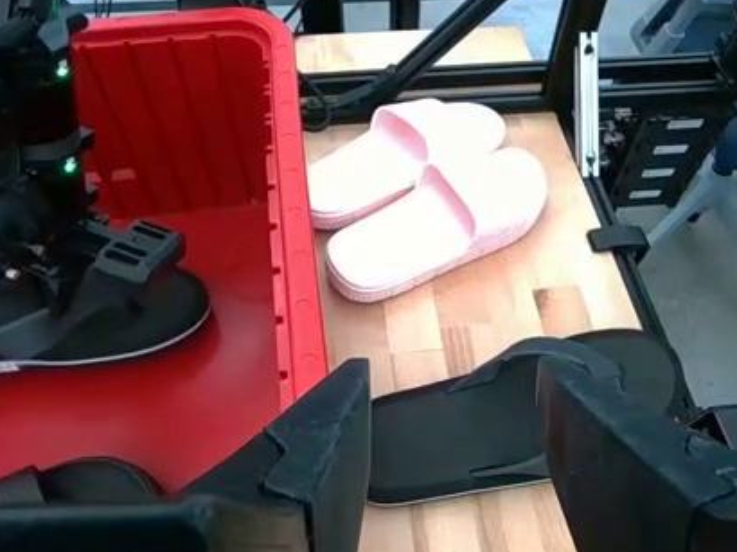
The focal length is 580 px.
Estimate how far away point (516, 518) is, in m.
0.43
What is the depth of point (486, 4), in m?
0.58
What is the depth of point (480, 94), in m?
0.70
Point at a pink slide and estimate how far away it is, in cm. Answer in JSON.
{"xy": [475, 204], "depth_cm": 54.0}
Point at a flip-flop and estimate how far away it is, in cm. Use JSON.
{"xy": [459, 446], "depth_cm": 44.7}
